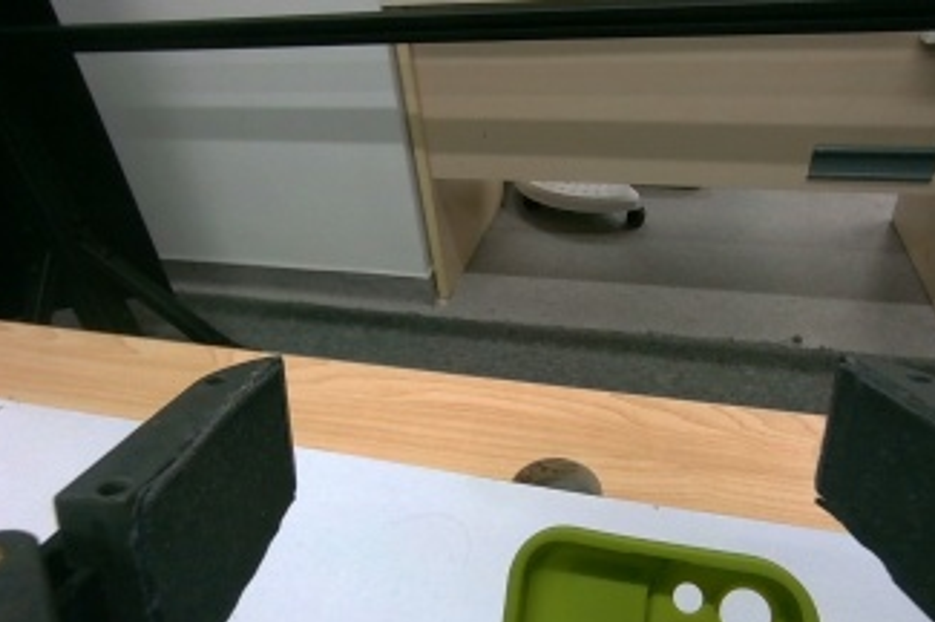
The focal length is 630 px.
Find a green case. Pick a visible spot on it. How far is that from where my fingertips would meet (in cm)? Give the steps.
Where the fingertips would meet: pixel (551, 381), depth: about 11.2 cm
Green case: pixel (619, 597), depth: about 16.4 cm
Ahead = object depth - fingertip depth = 16.4 - 11.2 = 5.2 cm
Right of the fingertips: about 2.2 cm
Down from the fingertips: about 6.0 cm
Distance = sqrt(ahead^2 + right^2 + down^2) = sqrt(5.2^2 + 2.2^2 + 6.0^2) = 8.2 cm
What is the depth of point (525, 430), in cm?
37.5
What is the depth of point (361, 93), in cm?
129.7
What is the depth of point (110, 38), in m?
1.040
